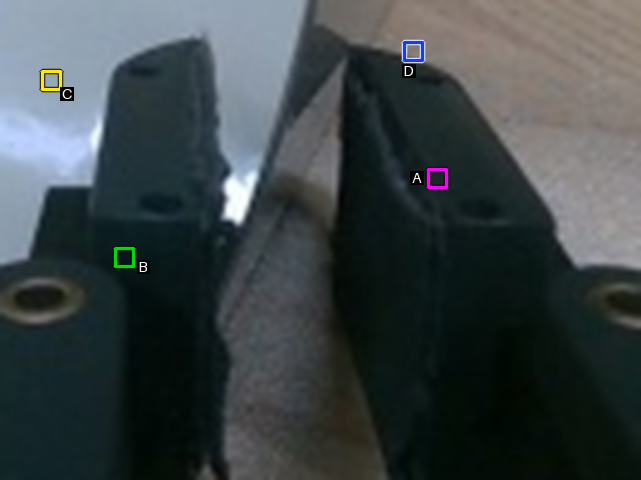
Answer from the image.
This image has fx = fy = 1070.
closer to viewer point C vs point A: point A
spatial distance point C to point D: 4.2 cm
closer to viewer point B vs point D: point B
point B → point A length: 2.3 cm
